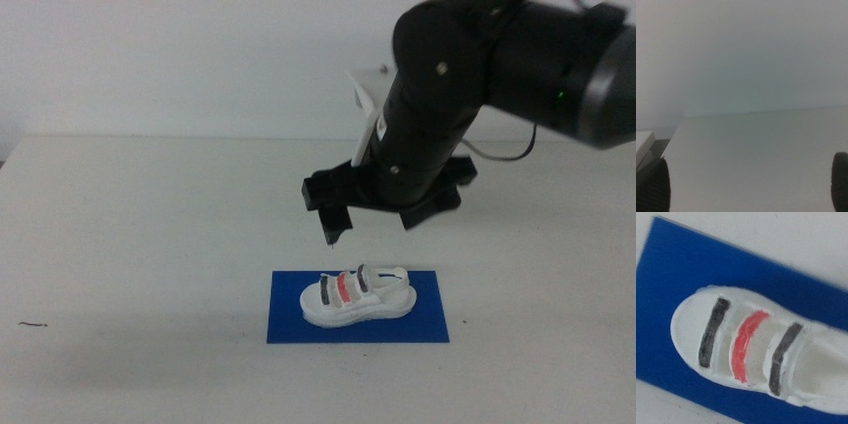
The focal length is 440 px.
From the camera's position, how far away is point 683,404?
26.5 centimetres

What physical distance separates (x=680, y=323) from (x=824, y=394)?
3.48 inches

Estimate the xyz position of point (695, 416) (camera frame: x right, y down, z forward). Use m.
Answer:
(-0.029, 0.060, 0.265)

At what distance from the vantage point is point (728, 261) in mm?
263

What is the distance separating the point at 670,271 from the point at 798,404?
10.9 centimetres

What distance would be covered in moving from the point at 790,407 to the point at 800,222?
10.8 cm

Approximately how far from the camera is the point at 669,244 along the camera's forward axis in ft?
0.87

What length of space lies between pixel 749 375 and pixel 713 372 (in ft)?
0.07

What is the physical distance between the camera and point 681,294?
26.5cm

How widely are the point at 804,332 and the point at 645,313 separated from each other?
0.326 feet

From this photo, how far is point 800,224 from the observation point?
26.2 centimetres

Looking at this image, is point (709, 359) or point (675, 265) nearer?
point (709, 359)

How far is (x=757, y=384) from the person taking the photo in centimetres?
23.3

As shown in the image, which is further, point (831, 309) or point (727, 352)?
point (831, 309)

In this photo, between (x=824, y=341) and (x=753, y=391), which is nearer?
(x=824, y=341)

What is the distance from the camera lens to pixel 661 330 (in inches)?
10.46

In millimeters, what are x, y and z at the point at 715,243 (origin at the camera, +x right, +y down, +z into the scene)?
(-16, -44, 264)

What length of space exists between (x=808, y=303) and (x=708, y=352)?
0.07 m

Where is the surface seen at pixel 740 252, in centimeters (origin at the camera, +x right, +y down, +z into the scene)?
(-0.1, -3.9, 26.3)

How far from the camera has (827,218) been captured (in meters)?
0.26

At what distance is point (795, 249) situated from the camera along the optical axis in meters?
0.26
